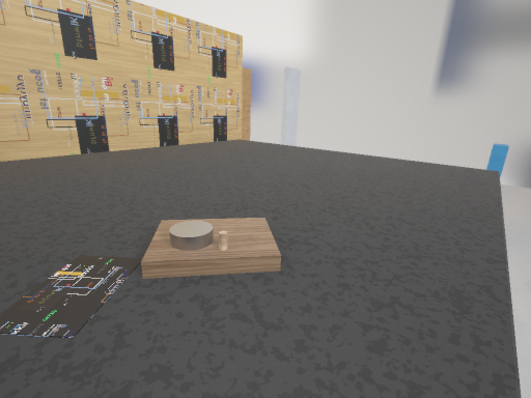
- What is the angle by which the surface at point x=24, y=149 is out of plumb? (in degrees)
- Approximately 0 deg
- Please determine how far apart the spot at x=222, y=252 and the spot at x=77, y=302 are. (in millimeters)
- Approximately 99 millimeters
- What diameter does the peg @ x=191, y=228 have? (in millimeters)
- Approximately 35 millimeters
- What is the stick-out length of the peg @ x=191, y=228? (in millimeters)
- Approximately 11 millimeters
